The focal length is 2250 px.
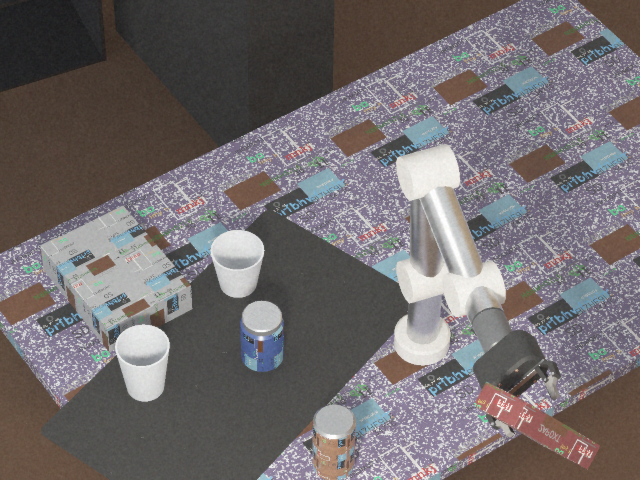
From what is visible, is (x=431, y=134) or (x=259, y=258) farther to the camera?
(x=431, y=134)

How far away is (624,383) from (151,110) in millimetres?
1281

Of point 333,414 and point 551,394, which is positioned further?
point 333,414

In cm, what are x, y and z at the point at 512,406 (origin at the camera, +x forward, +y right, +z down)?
(316.9, 27.1, 23.5)

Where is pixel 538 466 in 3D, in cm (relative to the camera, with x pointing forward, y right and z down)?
(454.1, 44.1, 45.7)

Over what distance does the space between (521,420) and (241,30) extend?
174.6cm

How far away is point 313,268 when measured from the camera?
381.4 cm

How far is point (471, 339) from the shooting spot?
3719mm

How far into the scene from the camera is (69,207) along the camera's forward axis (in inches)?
195.97

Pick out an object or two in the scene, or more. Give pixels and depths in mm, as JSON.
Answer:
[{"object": "cup", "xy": [143, 360], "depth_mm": 3645}]

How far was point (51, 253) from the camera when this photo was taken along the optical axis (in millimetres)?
3745

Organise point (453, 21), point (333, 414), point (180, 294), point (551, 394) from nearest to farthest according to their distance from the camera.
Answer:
point (551, 394)
point (333, 414)
point (180, 294)
point (453, 21)

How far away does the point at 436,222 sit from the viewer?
11.188 feet

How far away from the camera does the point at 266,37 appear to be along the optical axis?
472.4 cm

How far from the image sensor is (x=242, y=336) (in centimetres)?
362.4

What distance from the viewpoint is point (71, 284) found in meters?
3.703

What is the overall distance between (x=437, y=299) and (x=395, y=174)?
16.75 inches

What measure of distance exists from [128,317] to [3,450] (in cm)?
99.7
